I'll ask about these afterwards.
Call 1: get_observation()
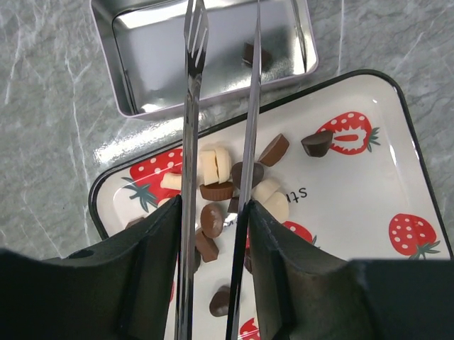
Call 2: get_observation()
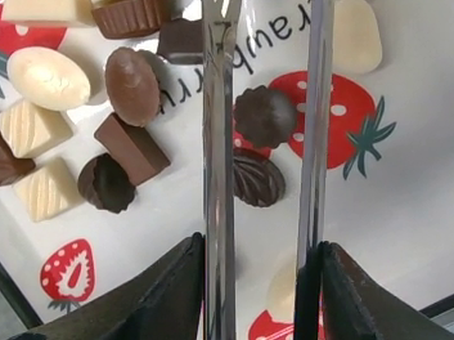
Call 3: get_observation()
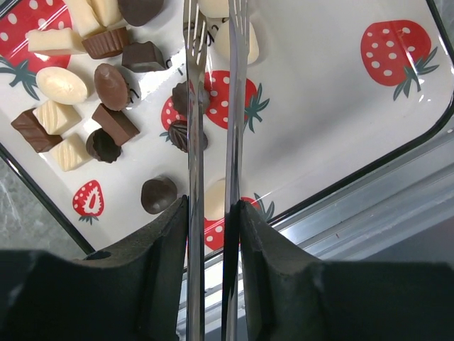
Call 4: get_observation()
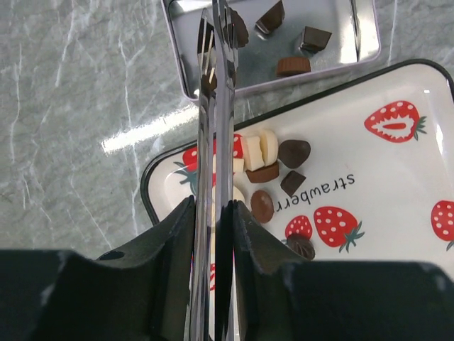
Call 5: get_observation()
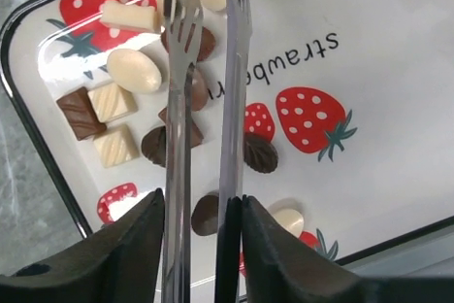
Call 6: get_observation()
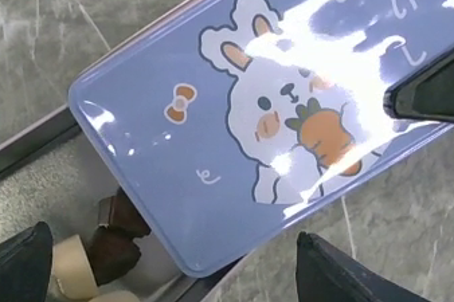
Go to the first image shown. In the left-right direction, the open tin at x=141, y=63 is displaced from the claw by 8.8cm left.
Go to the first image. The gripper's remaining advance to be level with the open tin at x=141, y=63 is 19.9cm.
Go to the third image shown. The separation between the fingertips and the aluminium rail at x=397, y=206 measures 19.8cm.
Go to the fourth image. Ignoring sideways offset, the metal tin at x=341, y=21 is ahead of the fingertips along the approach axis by 23.4cm.
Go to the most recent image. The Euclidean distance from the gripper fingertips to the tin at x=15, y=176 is 15.7cm.
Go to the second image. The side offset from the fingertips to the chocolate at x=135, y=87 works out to 6.5cm left.
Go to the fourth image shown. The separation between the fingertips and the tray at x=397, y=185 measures 26.4cm.
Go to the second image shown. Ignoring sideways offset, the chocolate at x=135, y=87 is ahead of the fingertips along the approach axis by 10.6cm.
